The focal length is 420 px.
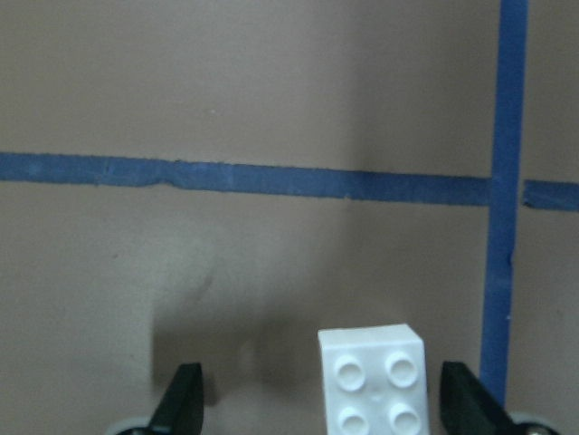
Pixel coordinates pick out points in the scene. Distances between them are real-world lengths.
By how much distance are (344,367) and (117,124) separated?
11.6cm

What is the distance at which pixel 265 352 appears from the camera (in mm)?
155

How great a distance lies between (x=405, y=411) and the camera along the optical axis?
133 mm

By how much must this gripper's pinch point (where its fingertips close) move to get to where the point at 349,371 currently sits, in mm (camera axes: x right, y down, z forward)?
(6, -9, -26)

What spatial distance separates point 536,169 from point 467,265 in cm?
4.3

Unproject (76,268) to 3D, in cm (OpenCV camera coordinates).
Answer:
(-8.0, 1.9, 15.4)

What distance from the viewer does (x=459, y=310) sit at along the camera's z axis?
15.4 cm

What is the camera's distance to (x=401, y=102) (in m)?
0.150

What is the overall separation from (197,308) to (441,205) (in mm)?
97

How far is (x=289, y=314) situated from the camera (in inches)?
6.08

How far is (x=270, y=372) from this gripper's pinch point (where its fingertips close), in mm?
21

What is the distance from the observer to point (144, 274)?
15.4cm

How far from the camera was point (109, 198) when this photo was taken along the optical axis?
0.502 feet

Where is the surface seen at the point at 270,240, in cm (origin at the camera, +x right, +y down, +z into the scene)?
(-0.9, 0.9, 15.3)

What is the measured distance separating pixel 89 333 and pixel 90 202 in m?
0.048

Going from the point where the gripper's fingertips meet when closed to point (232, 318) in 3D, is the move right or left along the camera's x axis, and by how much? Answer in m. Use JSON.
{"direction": "left", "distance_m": 0.034}

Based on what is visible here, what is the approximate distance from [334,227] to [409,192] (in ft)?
0.099

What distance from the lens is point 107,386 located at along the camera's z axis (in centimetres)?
15.5

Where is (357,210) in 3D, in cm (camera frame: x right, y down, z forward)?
(2.3, -0.2, 15.2)

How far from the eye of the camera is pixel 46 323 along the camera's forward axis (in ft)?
0.506
